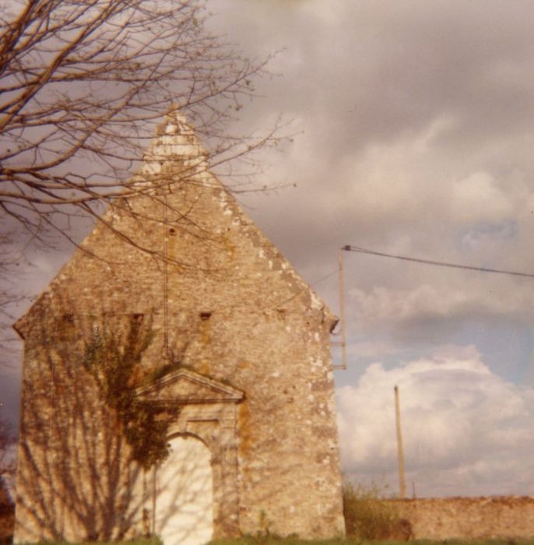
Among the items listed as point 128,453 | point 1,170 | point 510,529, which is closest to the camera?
point 1,170

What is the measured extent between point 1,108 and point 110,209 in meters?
9.52

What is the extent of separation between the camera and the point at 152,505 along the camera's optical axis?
44.1 ft

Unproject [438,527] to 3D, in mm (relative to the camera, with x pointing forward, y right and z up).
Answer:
(16047, 4137, -6145)

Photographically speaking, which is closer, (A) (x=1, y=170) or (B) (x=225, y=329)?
(A) (x=1, y=170)

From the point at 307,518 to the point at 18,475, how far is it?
593 centimetres

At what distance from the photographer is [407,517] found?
52.4ft

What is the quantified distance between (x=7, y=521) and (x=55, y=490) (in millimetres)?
6447

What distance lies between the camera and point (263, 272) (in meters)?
15.3

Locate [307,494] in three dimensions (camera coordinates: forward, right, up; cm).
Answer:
(1352, 83, -451)

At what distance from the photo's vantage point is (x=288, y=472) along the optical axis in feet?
44.9

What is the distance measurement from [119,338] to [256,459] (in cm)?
395

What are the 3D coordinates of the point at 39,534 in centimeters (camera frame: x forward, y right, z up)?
(1309, -448, -515)

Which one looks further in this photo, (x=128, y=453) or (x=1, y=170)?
(x=128, y=453)

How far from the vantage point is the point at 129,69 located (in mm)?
6840

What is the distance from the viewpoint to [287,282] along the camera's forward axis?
50.0 feet

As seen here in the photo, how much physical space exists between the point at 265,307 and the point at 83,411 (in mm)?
4485

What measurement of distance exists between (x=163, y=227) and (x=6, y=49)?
944cm

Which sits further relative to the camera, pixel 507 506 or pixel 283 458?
pixel 507 506

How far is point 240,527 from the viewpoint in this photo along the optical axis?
1330 cm

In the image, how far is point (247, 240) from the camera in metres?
15.5

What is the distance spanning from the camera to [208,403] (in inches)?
556

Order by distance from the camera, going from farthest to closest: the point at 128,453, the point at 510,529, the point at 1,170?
the point at 510,529, the point at 128,453, the point at 1,170
